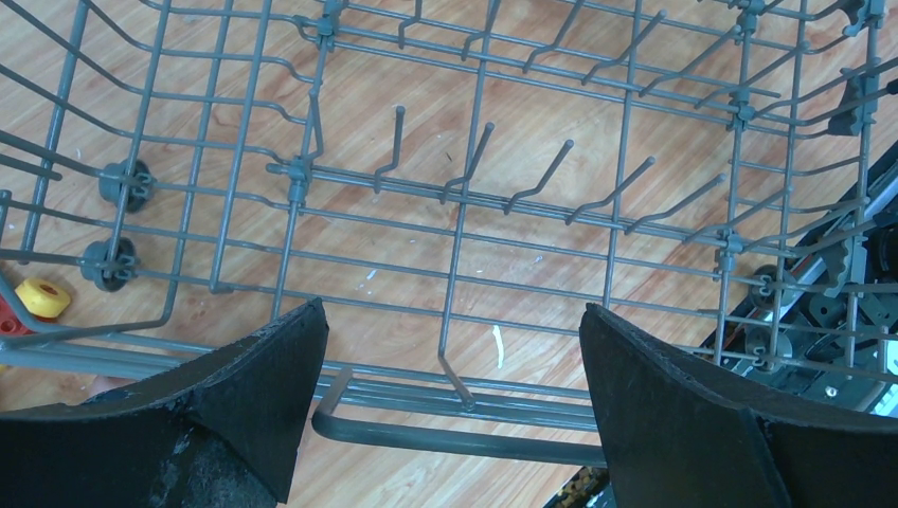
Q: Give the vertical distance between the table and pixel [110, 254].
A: 3 cm
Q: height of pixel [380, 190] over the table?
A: 0 cm
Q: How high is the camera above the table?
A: 34 cm
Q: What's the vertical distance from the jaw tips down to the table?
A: 19 cm
